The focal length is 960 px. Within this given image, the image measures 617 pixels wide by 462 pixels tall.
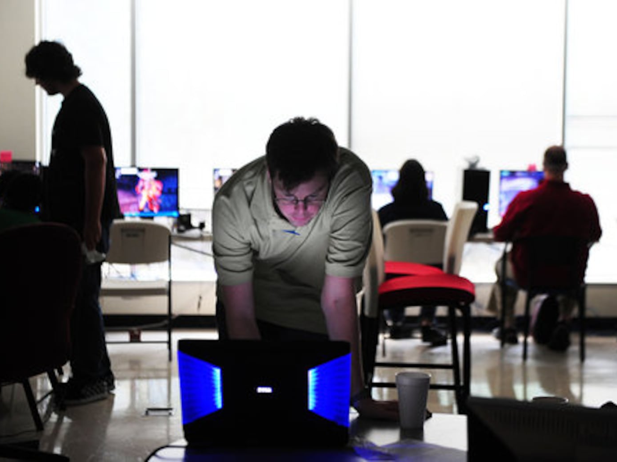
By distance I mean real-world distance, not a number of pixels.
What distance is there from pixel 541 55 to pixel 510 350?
2597 millimetres

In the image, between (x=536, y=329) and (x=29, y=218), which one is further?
(x=536, y=329)

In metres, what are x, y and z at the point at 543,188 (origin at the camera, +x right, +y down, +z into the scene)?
(1.55, -0.28, 6.34)

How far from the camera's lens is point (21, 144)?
23.4 ft

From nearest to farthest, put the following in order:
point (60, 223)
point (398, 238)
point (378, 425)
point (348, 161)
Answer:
point (378, 425)
point (348, 161)
point (60, 223)
point (398, 238)

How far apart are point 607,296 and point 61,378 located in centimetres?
430

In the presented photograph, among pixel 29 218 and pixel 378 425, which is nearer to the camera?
pixel 378 425

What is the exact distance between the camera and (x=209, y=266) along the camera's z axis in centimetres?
758

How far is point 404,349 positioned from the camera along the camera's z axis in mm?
6447

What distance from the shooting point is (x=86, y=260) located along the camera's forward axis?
14.4 feet

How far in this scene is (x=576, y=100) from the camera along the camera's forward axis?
7757 mm

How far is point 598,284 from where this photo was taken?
24.7 feet

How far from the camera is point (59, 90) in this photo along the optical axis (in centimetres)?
448

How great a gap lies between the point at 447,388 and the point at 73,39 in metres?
4.84

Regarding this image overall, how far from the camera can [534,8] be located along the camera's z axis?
7.69m

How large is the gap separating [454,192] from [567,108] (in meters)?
1.14

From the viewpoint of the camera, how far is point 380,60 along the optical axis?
7653 millimetres

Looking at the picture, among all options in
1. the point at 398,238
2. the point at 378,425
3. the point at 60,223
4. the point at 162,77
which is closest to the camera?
the point at 378,425

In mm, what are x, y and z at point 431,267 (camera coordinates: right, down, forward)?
(579, 175, 4536)

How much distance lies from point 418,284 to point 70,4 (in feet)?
15.5

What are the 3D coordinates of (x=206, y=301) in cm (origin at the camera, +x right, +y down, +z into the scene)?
(-78, 54, 736)

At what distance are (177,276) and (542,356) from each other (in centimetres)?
291

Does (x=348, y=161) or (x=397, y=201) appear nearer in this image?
(x=348, y=161)
